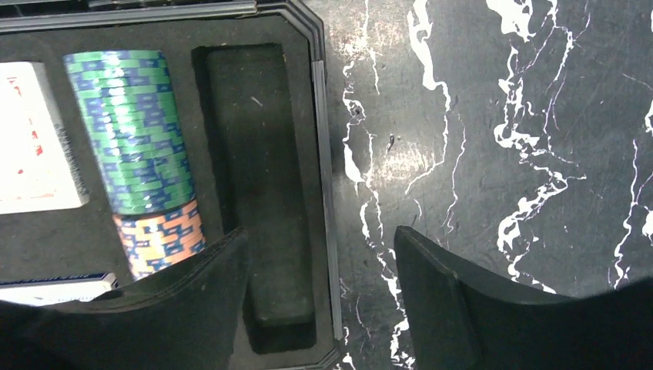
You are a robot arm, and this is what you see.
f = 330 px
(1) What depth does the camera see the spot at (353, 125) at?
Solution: 208 millimeters
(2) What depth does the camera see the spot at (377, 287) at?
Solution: 252 millimeters
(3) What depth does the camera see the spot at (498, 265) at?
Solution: 249 millimeters
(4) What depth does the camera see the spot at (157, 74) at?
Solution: 139 millimeters
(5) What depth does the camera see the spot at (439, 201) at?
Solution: 229 millimeters
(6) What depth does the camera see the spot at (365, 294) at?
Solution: 254 millimeters
